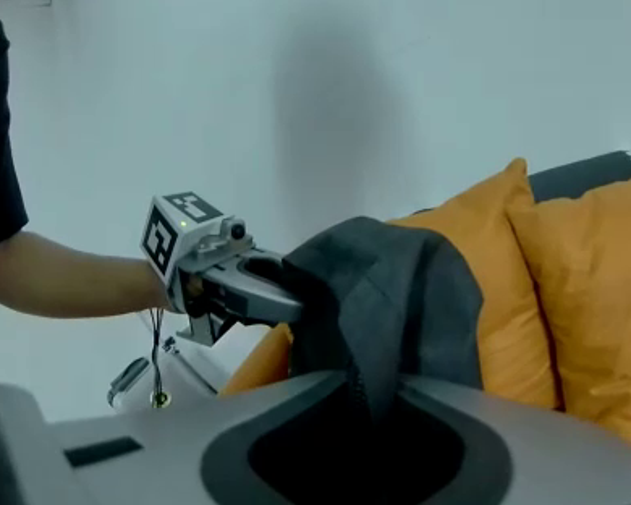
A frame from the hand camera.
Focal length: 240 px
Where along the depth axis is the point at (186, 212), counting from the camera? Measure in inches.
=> 9.7 inches
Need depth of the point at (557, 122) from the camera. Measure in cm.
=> 26.0 centimeters
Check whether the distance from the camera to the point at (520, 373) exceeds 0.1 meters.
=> Yes
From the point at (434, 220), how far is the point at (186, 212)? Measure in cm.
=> 31.8 centimeters
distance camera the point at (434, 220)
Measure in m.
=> 0.327 meters
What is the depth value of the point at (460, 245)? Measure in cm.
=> 27.6 centimeters
